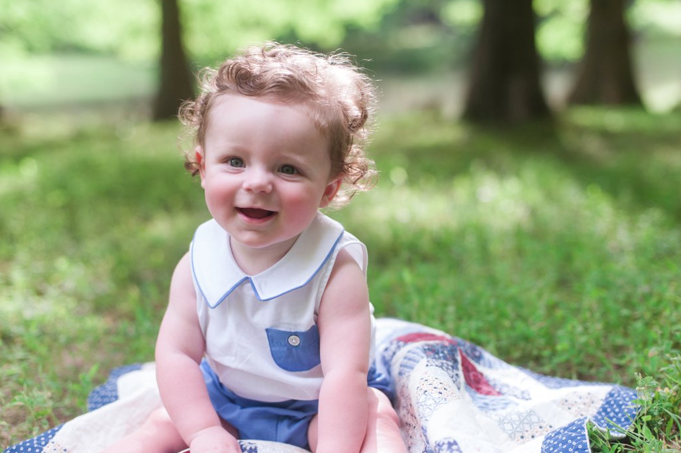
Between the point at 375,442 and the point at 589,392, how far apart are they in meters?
0.74

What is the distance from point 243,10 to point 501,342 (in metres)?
13.6

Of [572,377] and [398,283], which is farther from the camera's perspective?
[398,283]

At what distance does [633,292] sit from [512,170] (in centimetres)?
263

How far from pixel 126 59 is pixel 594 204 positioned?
17358 mm

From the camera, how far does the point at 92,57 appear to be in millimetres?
24169

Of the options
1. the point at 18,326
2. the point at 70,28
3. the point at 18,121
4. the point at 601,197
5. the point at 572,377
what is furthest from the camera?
the point at 70,28

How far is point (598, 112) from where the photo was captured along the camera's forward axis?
9292 millimetres

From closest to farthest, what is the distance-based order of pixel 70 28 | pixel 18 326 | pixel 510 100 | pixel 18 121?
pixel 18 326, pixel 510 100, pixel 18 121, pixel 70 28

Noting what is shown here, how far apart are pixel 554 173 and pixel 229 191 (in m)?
4.03

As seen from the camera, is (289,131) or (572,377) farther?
(572,377)

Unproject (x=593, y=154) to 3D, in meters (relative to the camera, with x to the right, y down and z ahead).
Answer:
(2.33, -0.66, 6.09)

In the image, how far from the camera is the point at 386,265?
11.8 feet

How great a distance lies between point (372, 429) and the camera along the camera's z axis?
1.77 m

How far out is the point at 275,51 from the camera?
1.88 m

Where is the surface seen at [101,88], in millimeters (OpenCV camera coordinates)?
(-7643, -4408, 20941)

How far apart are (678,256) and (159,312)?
8.39ft

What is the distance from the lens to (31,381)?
7.78 feet

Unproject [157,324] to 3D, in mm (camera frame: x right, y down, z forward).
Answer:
(-820, 439, 2946)

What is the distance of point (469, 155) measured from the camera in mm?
5994

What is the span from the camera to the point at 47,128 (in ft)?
29.3

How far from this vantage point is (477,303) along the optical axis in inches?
113

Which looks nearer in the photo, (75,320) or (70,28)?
(75,320)
